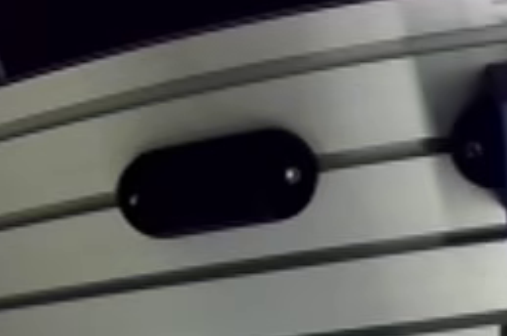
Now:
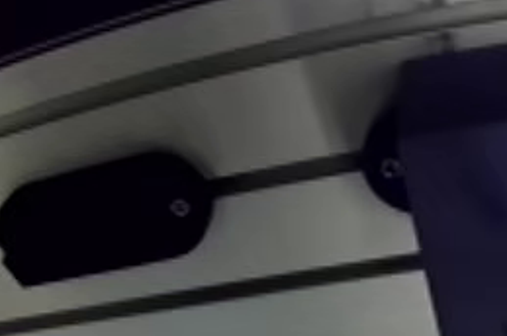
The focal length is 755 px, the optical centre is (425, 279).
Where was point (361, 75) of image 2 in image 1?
[453, 74]
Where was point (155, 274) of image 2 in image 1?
[256, 239]
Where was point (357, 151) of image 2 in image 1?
[445, 136]
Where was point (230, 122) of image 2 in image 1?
[341, 106]
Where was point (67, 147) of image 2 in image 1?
[194, 120]
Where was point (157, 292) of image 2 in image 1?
[255, 256]
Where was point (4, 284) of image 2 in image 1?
[110, 245]
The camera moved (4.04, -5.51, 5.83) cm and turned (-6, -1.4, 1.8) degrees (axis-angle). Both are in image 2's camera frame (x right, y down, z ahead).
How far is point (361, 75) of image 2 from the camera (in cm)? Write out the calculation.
Same point in image 1: (453, 74)
Lens distortion: too large to triangulate
Depth ≈ 26.6 cm
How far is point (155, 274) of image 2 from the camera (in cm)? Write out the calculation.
Same point in image 1: (256, 239)
Lens distortion: too large to triangulate
Depth ≈ 31.7 cm
